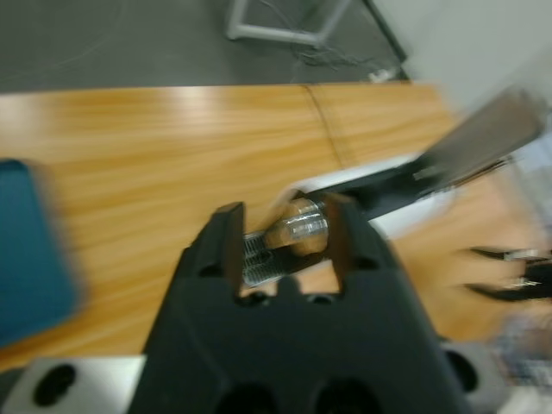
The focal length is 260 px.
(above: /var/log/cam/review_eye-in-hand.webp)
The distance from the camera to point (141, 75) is 1.26 meters.
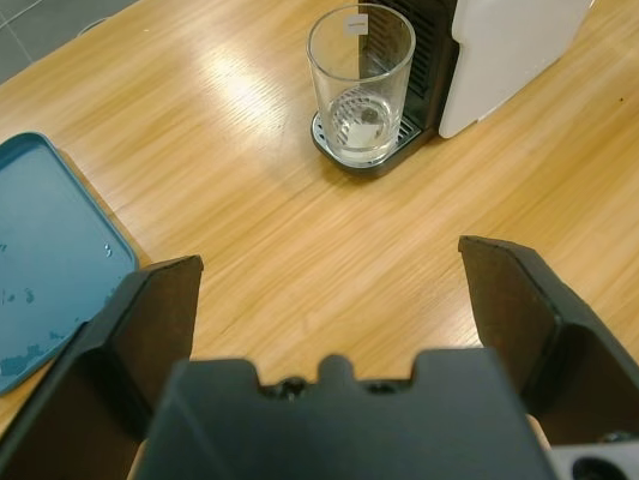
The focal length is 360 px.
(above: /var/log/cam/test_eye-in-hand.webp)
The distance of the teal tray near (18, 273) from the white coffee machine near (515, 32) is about 0.46 meters.
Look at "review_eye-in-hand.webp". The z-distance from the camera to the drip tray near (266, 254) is 0.42 meters.
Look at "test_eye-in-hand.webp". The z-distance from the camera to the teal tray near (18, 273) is 0.32 meters.
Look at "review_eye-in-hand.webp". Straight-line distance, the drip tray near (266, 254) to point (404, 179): 0.23 meters.
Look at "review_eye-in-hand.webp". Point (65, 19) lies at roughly 1.19 meters from the camera.
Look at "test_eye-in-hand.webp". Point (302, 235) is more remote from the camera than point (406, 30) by 0.06 meters.
